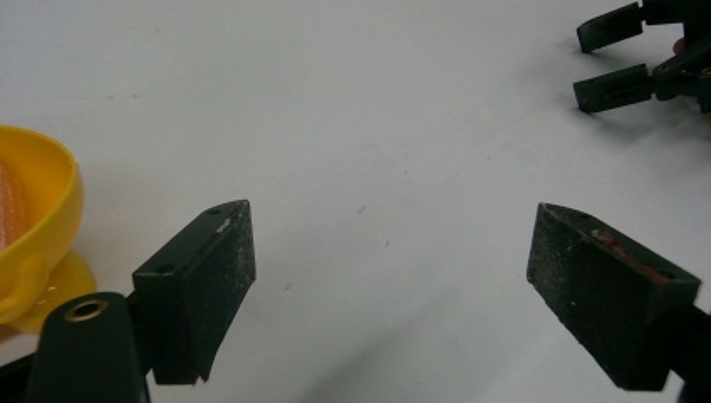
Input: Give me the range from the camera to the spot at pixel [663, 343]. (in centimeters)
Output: 6.4
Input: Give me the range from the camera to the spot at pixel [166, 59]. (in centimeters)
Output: 23.8
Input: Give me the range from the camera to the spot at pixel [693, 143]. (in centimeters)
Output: 24.9
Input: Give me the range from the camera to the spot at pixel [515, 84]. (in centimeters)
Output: 26.6
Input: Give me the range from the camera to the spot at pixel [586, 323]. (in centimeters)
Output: 7.7
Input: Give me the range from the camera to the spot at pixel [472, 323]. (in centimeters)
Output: 16.0
